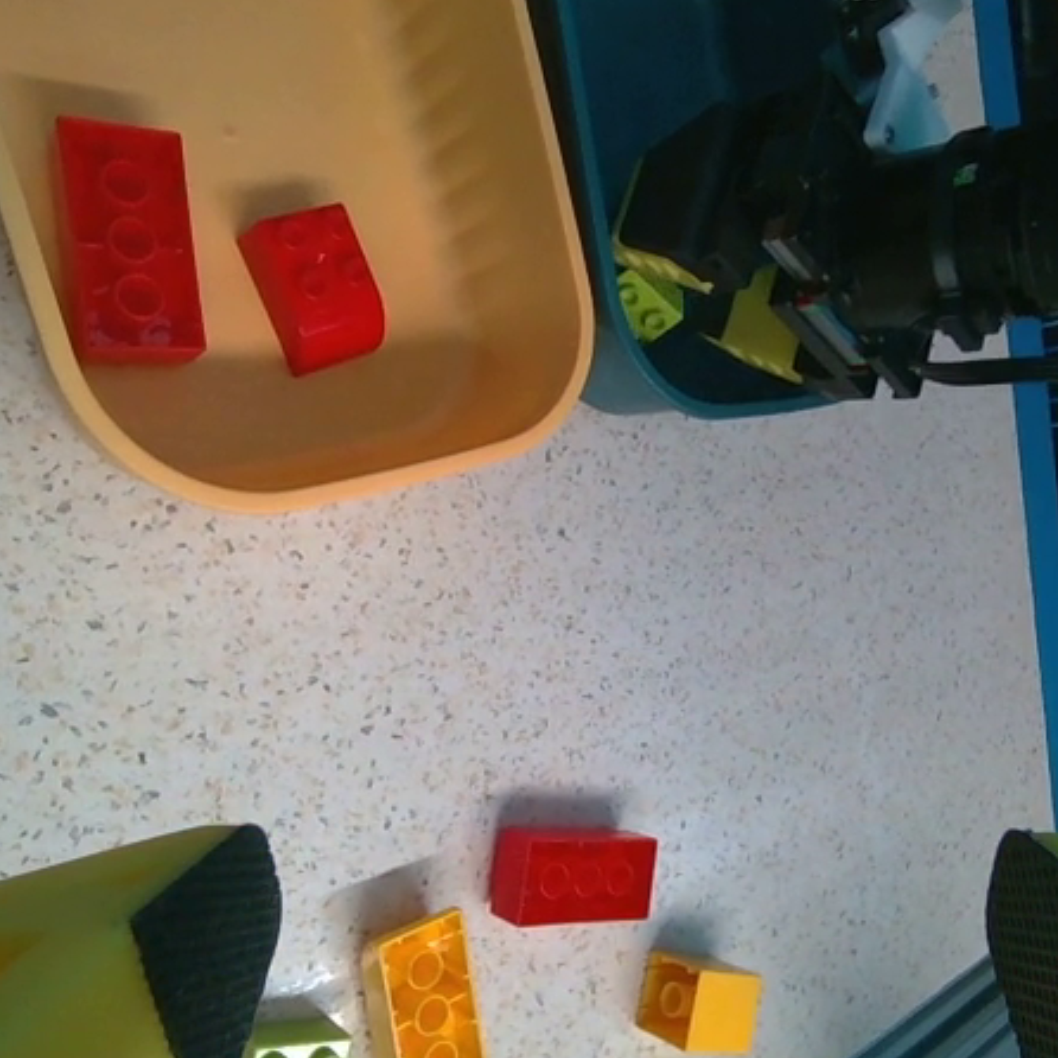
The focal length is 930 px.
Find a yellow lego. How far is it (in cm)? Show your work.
Pixel: (416, 971)
Edges: (368, 1021), (476, 1003)
Size in pixels = sqrt((476 - 368)^2 + (1021 - 1003)^2) = 109 px
Actual size: about 3.6 cm
Distance = focal length * actual size / size in pixels = 930 * 3.6 / 109 = 30.7 cm
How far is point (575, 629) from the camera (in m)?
0.381
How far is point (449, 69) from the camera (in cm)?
32.3
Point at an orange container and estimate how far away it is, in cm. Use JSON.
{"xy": [378, 93], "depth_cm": 33.2}
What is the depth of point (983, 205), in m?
0.261
